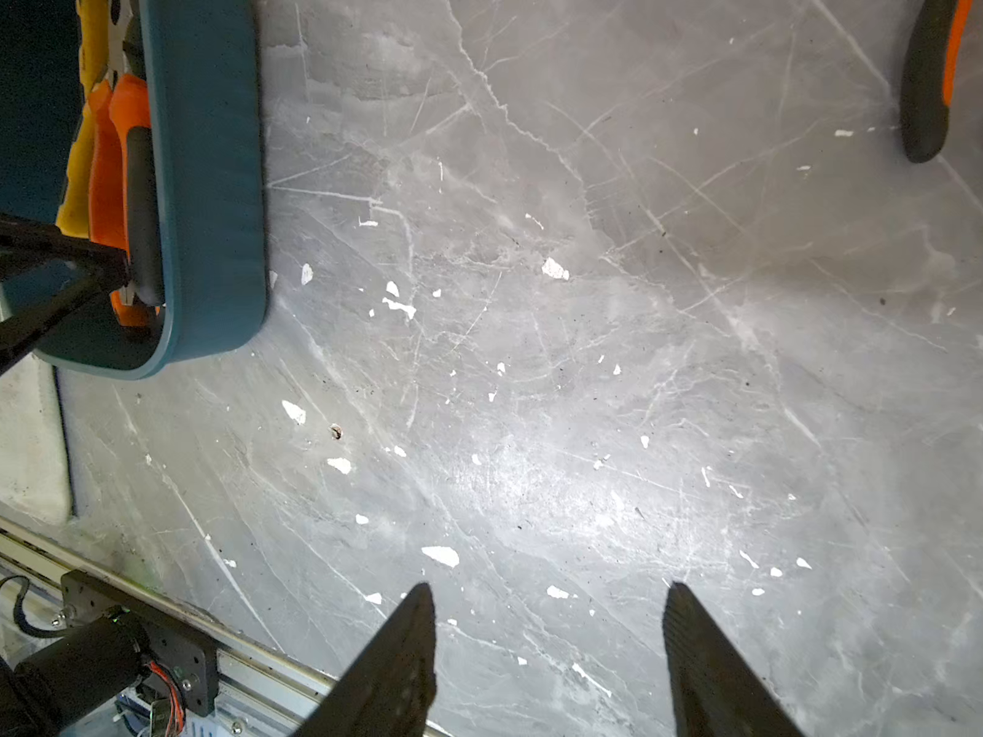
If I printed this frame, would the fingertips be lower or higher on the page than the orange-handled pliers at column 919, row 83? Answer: lower
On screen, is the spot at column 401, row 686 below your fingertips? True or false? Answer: true
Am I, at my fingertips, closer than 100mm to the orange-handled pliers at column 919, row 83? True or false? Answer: false
